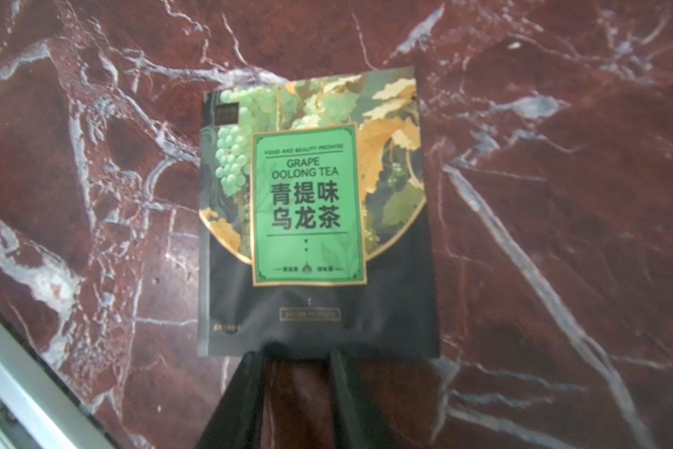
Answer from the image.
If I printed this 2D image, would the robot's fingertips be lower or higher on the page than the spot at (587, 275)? lower
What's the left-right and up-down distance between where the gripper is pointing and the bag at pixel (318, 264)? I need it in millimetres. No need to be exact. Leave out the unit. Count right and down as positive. [7, -24]
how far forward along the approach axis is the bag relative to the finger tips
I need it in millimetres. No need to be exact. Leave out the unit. 17
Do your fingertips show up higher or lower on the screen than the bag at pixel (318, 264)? lower
